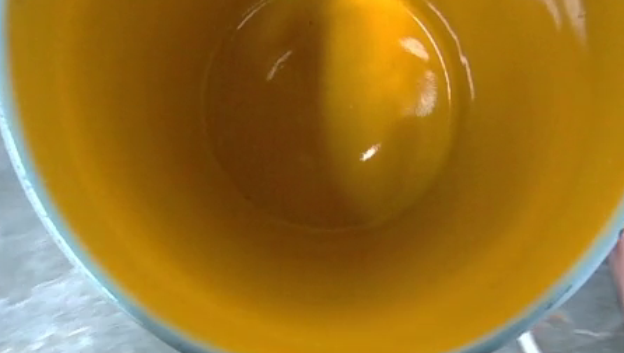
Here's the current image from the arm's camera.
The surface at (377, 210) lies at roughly 15.1cm from the camera.
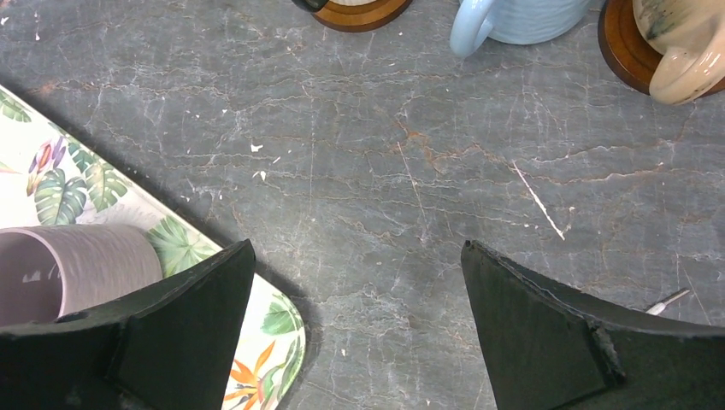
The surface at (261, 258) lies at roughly 30.6cm from the camera.
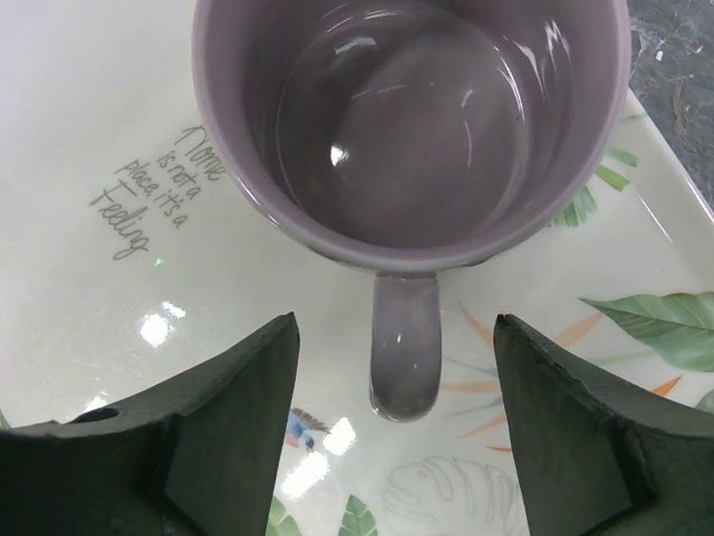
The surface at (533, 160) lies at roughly 15.0cm from the camera.
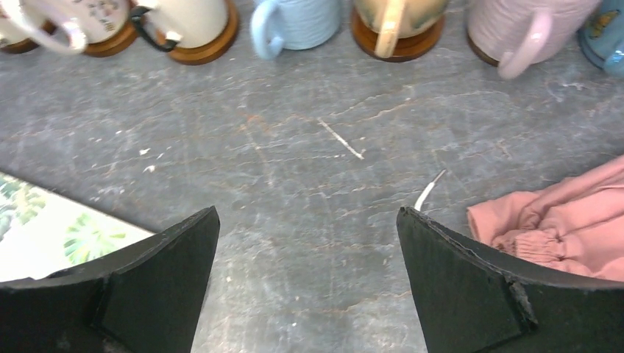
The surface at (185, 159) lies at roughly 36.6cm from the camera.
